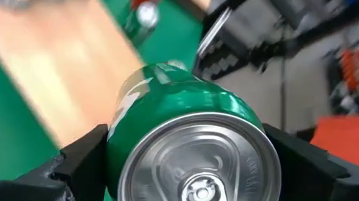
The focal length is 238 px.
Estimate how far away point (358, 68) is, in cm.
330.5
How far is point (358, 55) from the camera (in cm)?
336.5
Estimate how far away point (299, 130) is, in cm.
251.1
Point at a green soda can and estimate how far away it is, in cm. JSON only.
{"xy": [193, 160], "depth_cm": 6.9}
